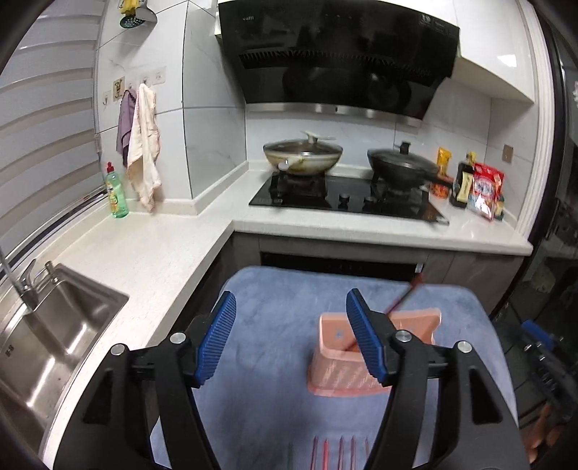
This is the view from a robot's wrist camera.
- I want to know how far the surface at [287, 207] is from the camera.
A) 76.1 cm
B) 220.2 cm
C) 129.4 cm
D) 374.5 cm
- A)
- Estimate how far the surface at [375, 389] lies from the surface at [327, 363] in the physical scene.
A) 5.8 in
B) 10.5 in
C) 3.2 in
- A)
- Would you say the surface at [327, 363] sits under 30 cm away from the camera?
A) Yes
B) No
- A)
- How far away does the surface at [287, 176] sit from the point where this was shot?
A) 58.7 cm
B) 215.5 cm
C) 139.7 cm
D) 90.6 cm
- D)
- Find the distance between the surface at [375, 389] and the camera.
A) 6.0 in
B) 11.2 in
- B)
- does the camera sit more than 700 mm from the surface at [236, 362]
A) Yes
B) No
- B)
